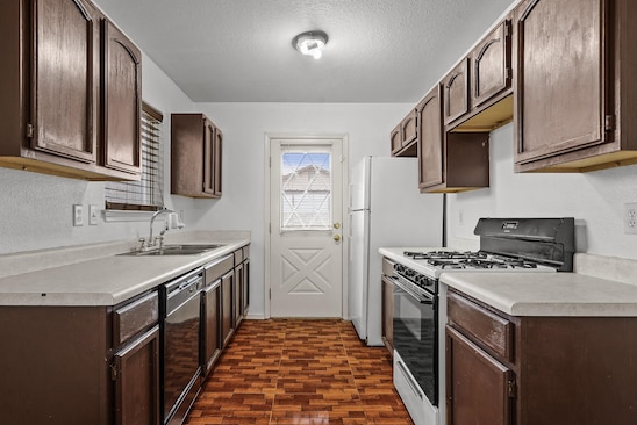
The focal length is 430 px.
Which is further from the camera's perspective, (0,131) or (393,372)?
(393,372)

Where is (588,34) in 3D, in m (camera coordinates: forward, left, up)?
(1.43, -0.88, 0.58)

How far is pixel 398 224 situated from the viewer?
11.9 feet

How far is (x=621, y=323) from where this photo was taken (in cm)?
130

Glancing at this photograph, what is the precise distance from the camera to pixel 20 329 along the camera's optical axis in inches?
53.3

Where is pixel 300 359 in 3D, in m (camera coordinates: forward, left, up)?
(3.31, 0.14, -1.14)

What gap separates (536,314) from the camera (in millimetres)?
1299

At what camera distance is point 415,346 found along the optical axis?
2.28 metres

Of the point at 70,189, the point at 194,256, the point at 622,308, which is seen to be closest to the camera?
the point at 622,308

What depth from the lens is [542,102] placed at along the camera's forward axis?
171 centimetres

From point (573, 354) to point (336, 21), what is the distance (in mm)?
2250

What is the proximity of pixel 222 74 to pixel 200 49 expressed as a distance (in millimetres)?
573

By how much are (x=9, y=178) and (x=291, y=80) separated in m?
2.59

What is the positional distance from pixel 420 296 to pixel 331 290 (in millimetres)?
2568

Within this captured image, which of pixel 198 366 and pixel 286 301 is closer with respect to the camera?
pixel 198 366

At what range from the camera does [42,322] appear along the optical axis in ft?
4.45

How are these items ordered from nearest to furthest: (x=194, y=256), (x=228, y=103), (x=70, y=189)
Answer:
1. (x=70, y=189)
2. (x=194, y=256)
3. (x=228, y=103)

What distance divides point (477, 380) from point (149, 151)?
2.94 meters

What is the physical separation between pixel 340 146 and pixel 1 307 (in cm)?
367

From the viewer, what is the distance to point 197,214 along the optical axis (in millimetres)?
4532

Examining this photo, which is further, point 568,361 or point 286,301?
point 286,301

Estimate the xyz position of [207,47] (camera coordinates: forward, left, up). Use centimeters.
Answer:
(310, 81, 120)

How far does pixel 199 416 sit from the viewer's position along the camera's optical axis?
2.34 metres
